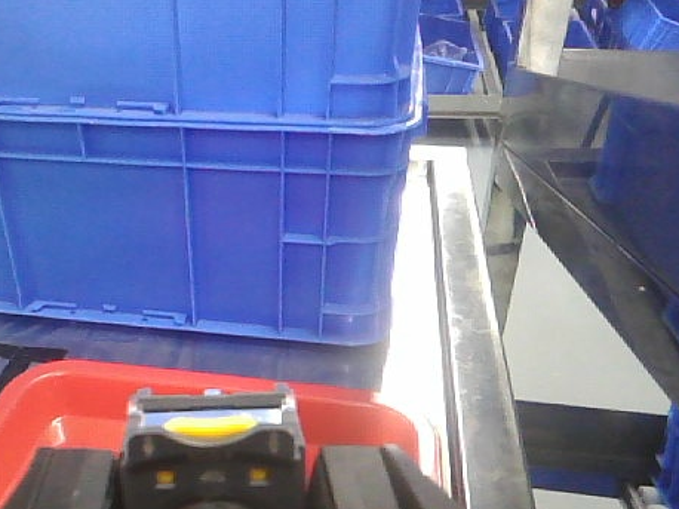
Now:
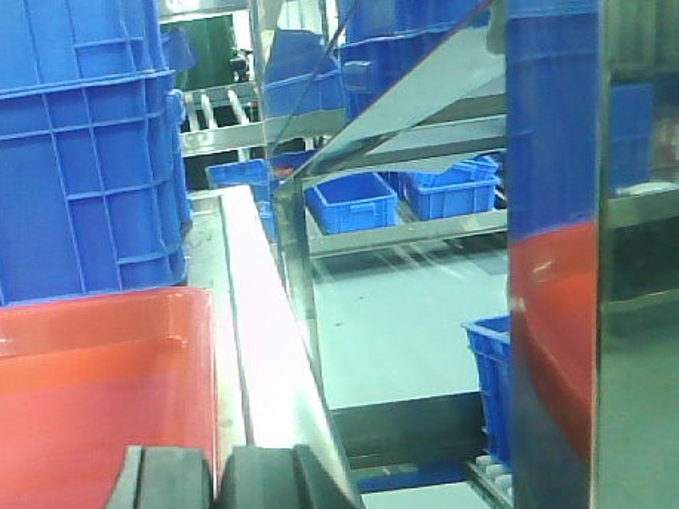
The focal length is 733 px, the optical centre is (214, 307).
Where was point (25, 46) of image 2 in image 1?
[273, 70]
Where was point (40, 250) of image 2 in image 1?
[242, 280]
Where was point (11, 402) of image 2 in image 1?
out of view
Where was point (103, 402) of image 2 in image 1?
out of view
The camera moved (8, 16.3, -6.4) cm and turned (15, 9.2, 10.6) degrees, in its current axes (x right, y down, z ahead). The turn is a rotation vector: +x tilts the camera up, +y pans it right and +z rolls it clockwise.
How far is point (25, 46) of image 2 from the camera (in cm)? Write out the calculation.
In image 1: (273, 70)
Lens distortion: small
With the camera's turn undone = (273, 70) rotated by (-15, -9.2, -10.6) degrees = (130, 273)
Disparity in y = 273 - 46 = 227 px
Pixels from centre = 273 - 307 = -34 px
Depth = (focal length * move down - pixels from centre * move ahead) / disparity = (733 * 16.3 - (-34) * (-6.4)) / 227 = (11947.9 - 217.6) / 227 = 11730.3 / 227 = 51.7 cm
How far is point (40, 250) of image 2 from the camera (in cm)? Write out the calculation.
In image 1: (242, 280)
Lens distortion: small
With the camera's turn undone = (242, 280) rotated by (-15, -9.2, -10.6) degrees = (136, 481)
Disparity in y = 481 - 250 = 231 px
Pixels from centre = 481 - 307 = 174 px
Depth = (focal length * move down - pixels from centre * move ahead) / disparity = (733 * 16.3 - 174 * (-6.4)) / 231 = (11947.9 - (-1113.6)) / 231 = 13061.5 / 231 = 56.5 cm
